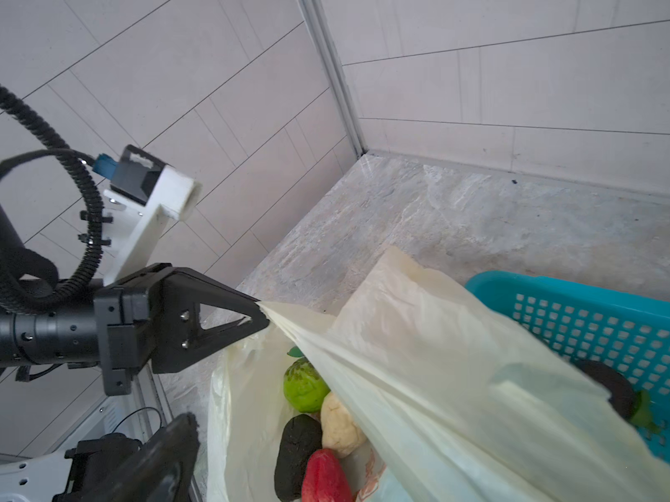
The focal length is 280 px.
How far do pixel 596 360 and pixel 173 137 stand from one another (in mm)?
703

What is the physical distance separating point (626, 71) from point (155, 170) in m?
0.519

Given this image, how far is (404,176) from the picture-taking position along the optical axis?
655mm

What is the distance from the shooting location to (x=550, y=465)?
17.6 cm

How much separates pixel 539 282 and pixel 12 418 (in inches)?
35.03

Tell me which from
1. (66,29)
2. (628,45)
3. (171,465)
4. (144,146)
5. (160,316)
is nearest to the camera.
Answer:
(171,465)

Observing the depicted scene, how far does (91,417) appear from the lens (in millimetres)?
579

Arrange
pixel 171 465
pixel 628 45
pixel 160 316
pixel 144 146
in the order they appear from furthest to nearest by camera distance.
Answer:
pixel 144 146, pixel 628 45, pixel 160 316, pixel 171 465

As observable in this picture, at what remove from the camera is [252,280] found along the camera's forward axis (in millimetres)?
653

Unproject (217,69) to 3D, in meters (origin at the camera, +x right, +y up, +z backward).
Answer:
(-0.226, 0.326, -0.556)

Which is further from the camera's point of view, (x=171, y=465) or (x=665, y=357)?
(x=665, y=357)

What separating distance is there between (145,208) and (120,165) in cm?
2.8

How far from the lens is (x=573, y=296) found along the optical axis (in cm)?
26.4

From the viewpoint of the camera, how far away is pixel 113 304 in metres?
0.170

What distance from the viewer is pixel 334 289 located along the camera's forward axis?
0.529 meters

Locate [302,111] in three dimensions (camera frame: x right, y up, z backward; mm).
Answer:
(-75, 306, -676)

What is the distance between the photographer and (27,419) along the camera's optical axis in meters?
0.538

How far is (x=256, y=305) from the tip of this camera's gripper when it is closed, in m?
0.144

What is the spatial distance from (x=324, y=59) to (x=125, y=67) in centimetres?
38.9

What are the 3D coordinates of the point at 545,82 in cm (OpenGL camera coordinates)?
(30.2, 22.5, -40.7)

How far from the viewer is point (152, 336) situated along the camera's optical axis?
0.649 ft

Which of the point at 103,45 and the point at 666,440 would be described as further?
the point at 103,45

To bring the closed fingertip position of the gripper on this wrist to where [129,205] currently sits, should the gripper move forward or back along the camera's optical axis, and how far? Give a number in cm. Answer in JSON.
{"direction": "forward", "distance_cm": 9.6}

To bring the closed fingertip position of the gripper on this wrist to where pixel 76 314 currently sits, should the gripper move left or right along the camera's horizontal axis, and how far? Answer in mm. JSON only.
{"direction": "left", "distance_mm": 172}

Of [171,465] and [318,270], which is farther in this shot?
[318,270]

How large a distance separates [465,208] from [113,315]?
52.5 centimetres

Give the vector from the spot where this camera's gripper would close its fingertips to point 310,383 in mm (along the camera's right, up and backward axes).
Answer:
(-31, -95, -239)
